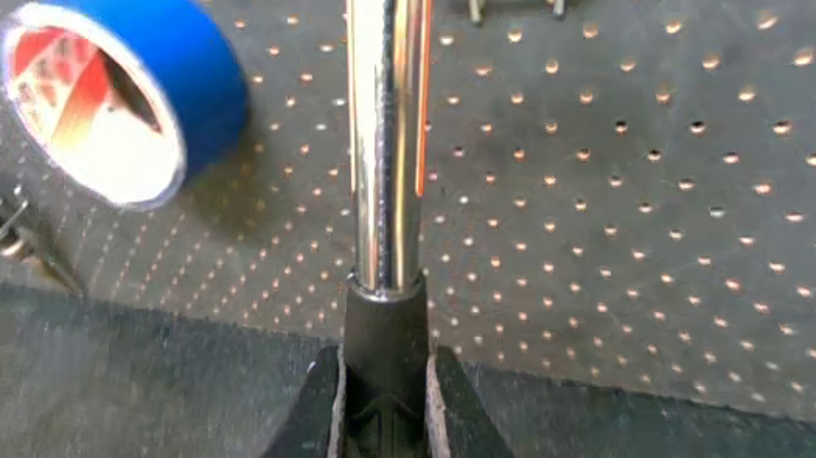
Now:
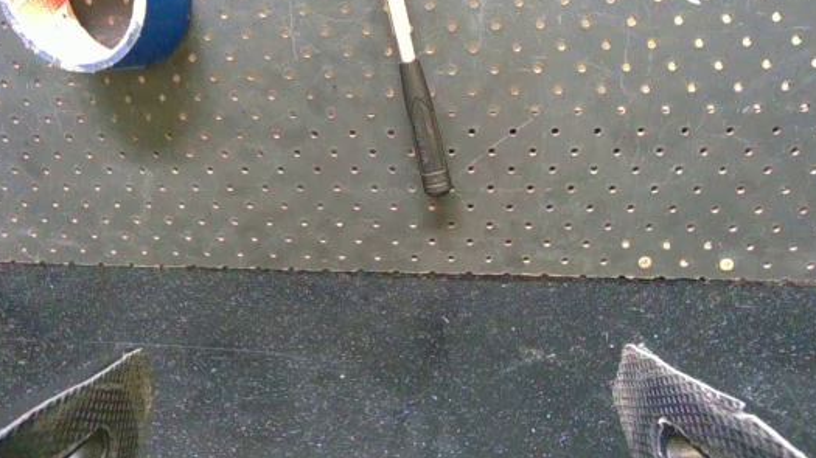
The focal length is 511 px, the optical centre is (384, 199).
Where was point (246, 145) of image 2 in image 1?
[337, 238]
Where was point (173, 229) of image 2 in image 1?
[270, 301]
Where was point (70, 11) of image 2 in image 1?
[119, 101]
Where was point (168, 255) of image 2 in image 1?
[269, 321]
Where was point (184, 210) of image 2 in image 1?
[278, 287]
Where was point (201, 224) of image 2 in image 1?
[298, 301]
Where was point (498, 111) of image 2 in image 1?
[683, 237]
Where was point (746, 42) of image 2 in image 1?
out of view
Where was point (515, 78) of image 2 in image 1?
[719, 201]
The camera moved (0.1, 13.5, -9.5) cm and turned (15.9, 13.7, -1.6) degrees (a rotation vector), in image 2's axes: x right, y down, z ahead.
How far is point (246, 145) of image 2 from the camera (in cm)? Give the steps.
Same point in image 1: (337, 238)
Lens distortion: small
With the camera's turn undone = (337, 238) rotated by (-15.9, -13.7, 1.6) degrees = (197, 392)
Parallax in y = 392 − 145 = 247 px
Pixels from centre = 392 − 199 = 193 px
Depth = (focal length × move down − pixels from centre × move ahead) / parallax = (511 × 13.5 − 193 × (-9.5)) / 247 = (6898.5 − (-1833.5)) / 247 = 8732 / 247 = 35.4 cm
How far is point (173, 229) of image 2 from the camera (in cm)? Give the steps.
Same point in image 1: (270, 301)
Lens distortion: small
With the camera's turn undone = (270, 301) rotated by (-15.9, -13.7, 1.6) degrees = (104, 475)
Parallax in y = 475 − 229 = 246 px
Pixels from centre = 475 − 199 = 276 px
Depth = (focal length × move down − pixels from centre × move ahead) / parallax = (511 × 13.5 − 276 × (-9.5)) / 246 = (6898.5 − (-2622)) / 246 = 9520.5 / 246 = 38.7 cm
